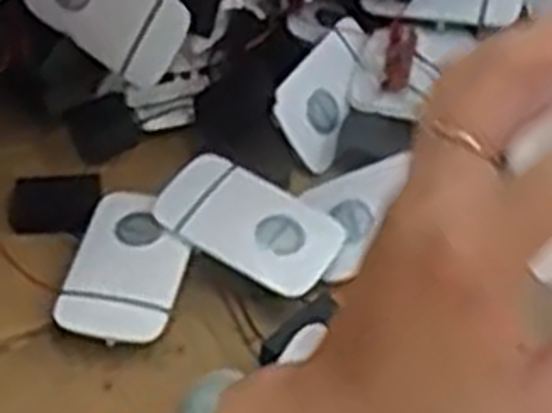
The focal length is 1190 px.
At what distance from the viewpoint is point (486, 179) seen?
315mm

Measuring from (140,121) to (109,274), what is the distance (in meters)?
0.122

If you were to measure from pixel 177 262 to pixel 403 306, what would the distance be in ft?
1.015

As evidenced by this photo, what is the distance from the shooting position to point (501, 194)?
0.312 metres

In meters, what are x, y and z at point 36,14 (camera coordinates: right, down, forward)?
(-0.138, -0.110, 0.670)

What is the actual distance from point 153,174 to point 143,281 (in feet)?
0.338

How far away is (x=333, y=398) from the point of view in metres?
0.342

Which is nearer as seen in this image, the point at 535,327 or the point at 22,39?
the point at 535,327

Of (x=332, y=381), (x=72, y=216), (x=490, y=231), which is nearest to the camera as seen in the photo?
(x=490, y=231)

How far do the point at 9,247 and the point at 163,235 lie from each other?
0.298 feet

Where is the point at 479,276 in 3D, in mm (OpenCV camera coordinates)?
(52, 18, 314)

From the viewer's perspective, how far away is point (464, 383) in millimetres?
322

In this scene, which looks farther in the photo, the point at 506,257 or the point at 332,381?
the point at 332,381

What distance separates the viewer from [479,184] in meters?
0.315

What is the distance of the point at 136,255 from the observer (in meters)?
0.624

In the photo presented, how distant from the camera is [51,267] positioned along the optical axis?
642 millimetres

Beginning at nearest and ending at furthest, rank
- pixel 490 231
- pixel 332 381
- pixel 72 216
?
1. pixel 490 231
2. pixel 332 381
3. pixel 72 216

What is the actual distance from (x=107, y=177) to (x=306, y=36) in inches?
6.19

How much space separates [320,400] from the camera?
345 mm

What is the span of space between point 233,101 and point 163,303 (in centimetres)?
15.0

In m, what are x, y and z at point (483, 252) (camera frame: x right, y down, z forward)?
(0.053, 0.012, 0.312)

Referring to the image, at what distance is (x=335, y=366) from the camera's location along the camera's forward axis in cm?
34.2

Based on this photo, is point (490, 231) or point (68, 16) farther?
point (68, 16)
